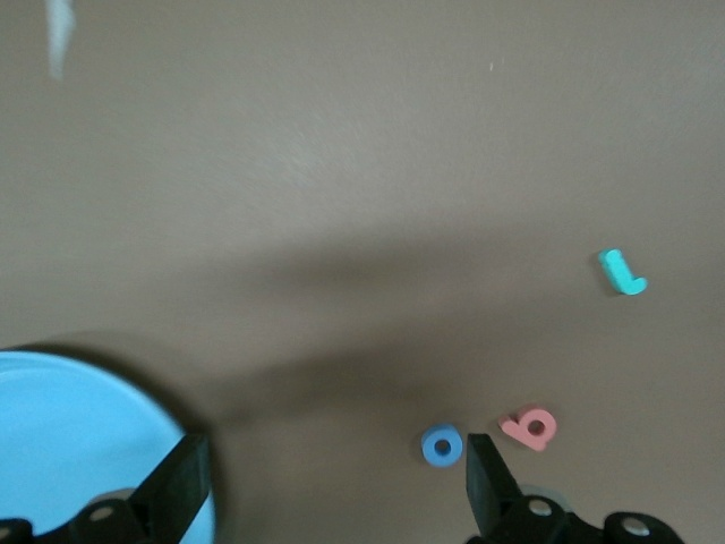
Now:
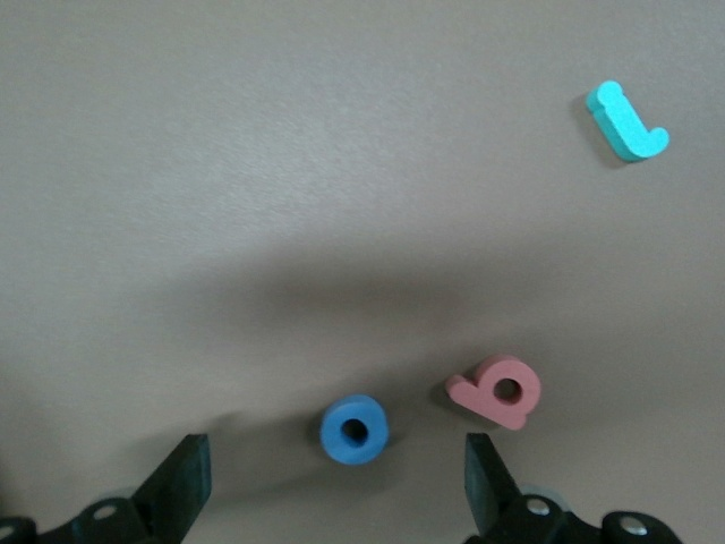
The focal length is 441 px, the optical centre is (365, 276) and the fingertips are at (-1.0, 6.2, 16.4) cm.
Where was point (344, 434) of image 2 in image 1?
[436, 448]
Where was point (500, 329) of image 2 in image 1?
[533, 389]
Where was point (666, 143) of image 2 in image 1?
[644, 287]
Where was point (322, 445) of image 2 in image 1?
[422, 454]
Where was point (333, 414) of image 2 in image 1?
[431, 436]
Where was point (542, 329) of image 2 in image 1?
[559, 391]
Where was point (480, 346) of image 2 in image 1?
[521, 398]
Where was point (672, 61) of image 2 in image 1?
[652, 239]
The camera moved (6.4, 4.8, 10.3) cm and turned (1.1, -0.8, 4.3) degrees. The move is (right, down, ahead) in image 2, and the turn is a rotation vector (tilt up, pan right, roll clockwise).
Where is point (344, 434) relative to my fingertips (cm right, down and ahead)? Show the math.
Match in image 1: (436, 448)
Lens distortion: small
Corrected for the turn = (436, 448) rotated by (-1.1, 0.8, -4.3) degrees = (456, 452)
Shift in x = 456 - 344 = 112 px
Pixels from centre = 456 - 365 = 91 px
Depth = (focal length * move right - pixels from centre * move ahead) / shift = (441 * 6.4 - 91 * 10.3) / 112 = (2822.4 - 937.3) / 112 = 1885.1 / 112 = 16.8 cm
Right of the camera = (x - centre x) * depth / focal length = (344 - 365) * 16.8 / 441 = -0.8 cm
Down from the camera = (y - centre y) * depth / focal length = (434 - 276) * 16.8 / 441 = 6.0 cm
From the fingertips = (right, down, depth) - fingertips = (-0.8, 6.0, 16.8) - (-1.0, 6.2, 16.4) = (0.2, -0.2, 0.4) cm
Between the fingers? yes
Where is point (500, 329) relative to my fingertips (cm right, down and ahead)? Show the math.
Match in image 1: (533, 389)
Lens distortion: small
Corrected for the turn = (533, 389) rotated by (-1.1, 0.8, -4.3) degrees = (549, 385)
Shift in y = 385 - 329 = 56 px
Pixels from centre = 385 - 276 = 109 px
Depth = (focal length * move down - pixels from centre * move ahead) / shift = (441 * 4.8 - 109 * 10.3) / 56 = (2116.8 - 1122.7) / 56 = 994.1 / 56 = 17.8 cm
Right of the camera = (x - centre x) * depth / focal length = (500 - 365) * 17.8 / 441 = 5.4 cm
Down from the camera = (y - centre y) * depth / focal length = (329 - 276) * 17.8 / 441 = 2.1 cm
From the fingertips = (right, down, depth) - fingertips = (5.4, 2.1, 17.8) - (-1.0, 6.2, 16.4) = (6.4, -4.1, 1.4) cm
Between the fingers? no
